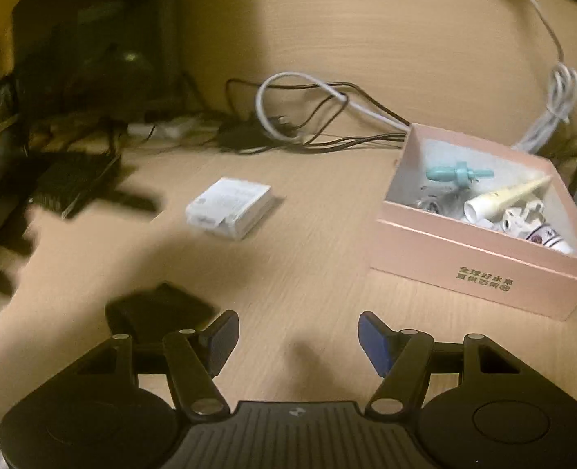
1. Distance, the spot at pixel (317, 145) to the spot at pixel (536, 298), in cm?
36.1
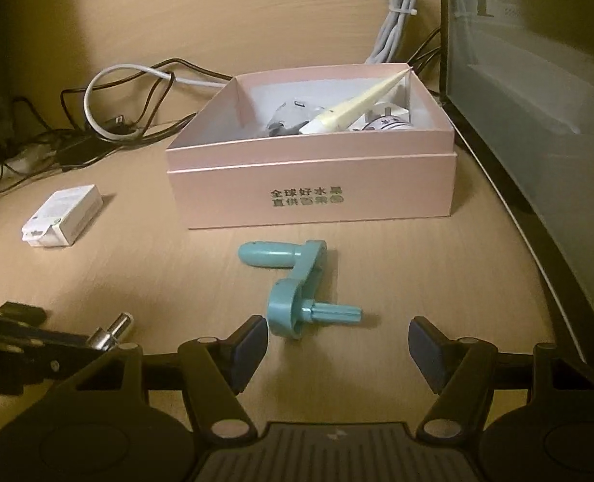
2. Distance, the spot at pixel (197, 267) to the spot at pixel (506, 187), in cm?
21.2
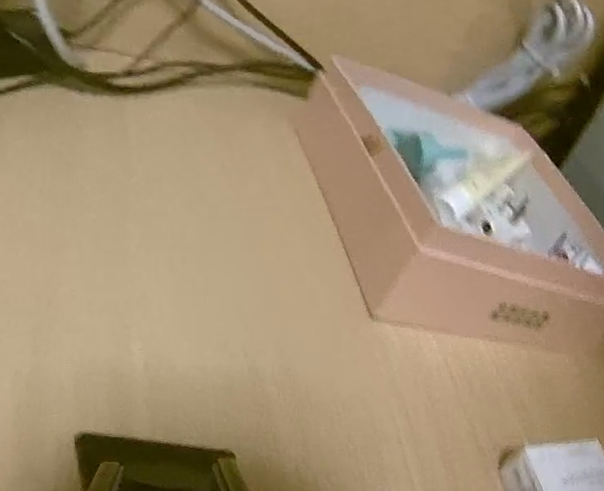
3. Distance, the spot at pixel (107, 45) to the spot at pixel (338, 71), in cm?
18.4
